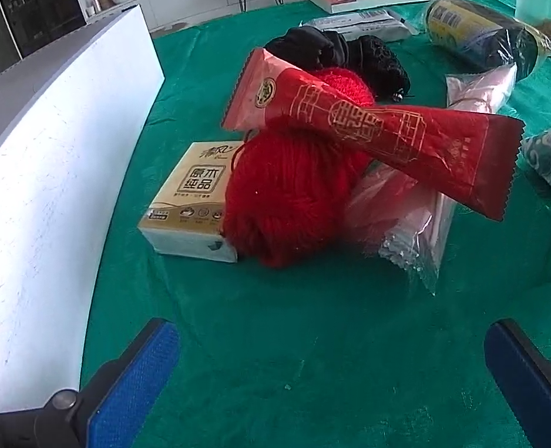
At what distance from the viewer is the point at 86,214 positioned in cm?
20.6

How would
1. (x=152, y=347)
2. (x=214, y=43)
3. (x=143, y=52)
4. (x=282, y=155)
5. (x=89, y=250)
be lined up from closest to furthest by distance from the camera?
(x=152, y=347) → (x=282, y=155) → (x=89, y=250) → (x=143, y=52) → (x=214, y=43)

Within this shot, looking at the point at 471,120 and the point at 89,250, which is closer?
the point at 471,120

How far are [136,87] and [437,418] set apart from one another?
0.341m

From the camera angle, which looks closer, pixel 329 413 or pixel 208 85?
pixel 329 413

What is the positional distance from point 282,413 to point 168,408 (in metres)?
0.051

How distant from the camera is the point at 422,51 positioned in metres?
0.307

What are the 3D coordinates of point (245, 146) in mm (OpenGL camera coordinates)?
(-14, 35, -164)

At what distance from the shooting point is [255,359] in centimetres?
14.7

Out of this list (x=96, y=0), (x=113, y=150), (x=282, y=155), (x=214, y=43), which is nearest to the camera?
(x=282, y=155)

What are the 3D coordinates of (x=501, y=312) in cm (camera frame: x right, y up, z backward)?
(9.6, -3.9, -13.0)

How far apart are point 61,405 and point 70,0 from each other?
3369 mm

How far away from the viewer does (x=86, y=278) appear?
0.193 m

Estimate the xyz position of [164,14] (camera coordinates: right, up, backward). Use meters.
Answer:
(-0.927, 1.613, -2.411)

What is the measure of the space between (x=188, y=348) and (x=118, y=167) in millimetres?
165

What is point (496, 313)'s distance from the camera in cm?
13.1

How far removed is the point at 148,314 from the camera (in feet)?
0.574

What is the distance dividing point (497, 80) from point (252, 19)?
410 mm

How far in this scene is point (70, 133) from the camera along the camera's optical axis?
19.6 cm

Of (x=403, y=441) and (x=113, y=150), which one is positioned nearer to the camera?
(x=403, y=441)

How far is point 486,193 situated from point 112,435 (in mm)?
151

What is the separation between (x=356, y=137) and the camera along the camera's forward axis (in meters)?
0.139

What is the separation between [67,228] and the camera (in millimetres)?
183
